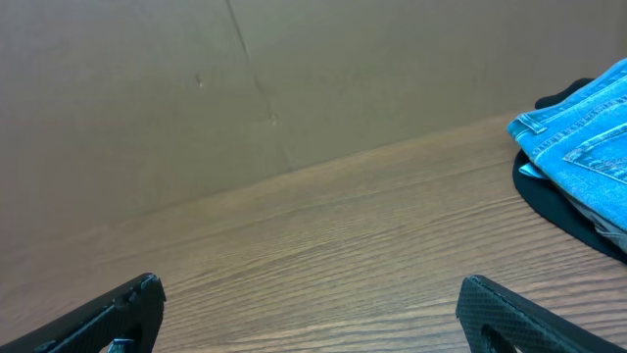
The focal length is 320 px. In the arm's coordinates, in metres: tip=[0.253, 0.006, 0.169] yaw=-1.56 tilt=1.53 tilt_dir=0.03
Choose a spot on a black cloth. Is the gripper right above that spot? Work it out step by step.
Black cloth: pixel (549, 191)
Spot straight below the gripper: below the picture
Error right in the picture ≈ 0.220 m
Error up in the picture ≈ 0.237 m
Picture right, in the arm's axes = (cos(yaw), sin(yaw)) = (cos(-1.56), sin(-1.56)) = (0.011, -1.000)
Picture up, in the arm's axes = (-sin(yaw), cos(yaw)) = (1.000, 0.011)
Move = error right × picture right + error up × picture up = 0.220 × (0.011, -1.000) + 0.237 × (1.000, 0.011) = (0.239, -0.217) m
New position = tip + move = (0.253, 0.006) + (0.239, -0.217) = (0.492, -0.211) m
Distance to move = √(0.239² + (-0.217)²) = 0.323 m
Lined up (within 0.02 m)? 0.323 ≥ 0.02, so no
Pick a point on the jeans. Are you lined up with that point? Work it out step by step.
Jeans: pixel (583, 127)
Spot straight below the gripper: below the picture
Error right in the picture ≈ 0.276 m
Error up in the picture ≈ 0.272 m
Picture right, in the arm's axes = (cos(yaw), sin(yaw)) = (cos(-1.56), sin(-1.56)) = (0.011, -1.000)
Picture up, in the arm's axes = (-sin(yaw), cos(yaw)) = (1.000, 0.011)
Move = error right × picture right + error up × picture up = 0.276 × (0.011, -1.000) + 0.272 × (1.000, 0.011) = (0.275, -0.273) m
New position = tip + move = (0.253, 0.006) + (0.275, -0.273) = (0.528, -0.267) m
Distance to move = √(0.275² + (-0.273)²) = 0.387 m
Lined up (within 0.02 m)? 0.387 ≥ 0.02, so no
